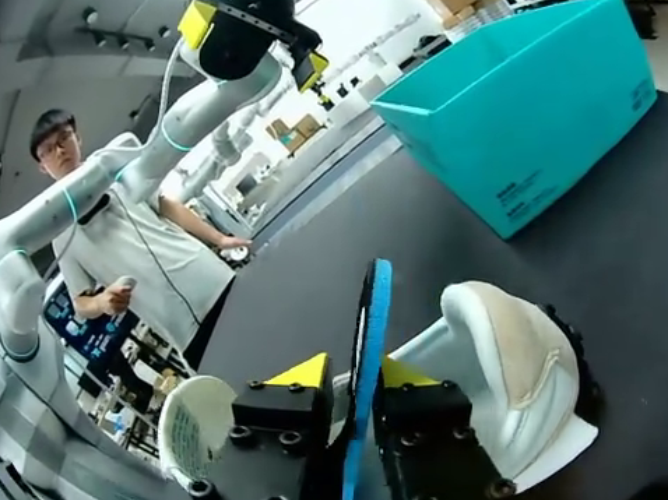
Question: please estimate depth for the shoe @ [509, 366]
Answer in millimeters. No need to be exact. Digits only.
Answer: 81

Question: Which one is more distant from the lens: the point at [289, 426] or the point at [391, 175]?
Answer: point at [391, 175]

Question: Quick one: depth of the point at [548, 42] in millimeters? No need to be exact. Digits only.
Answer: 143

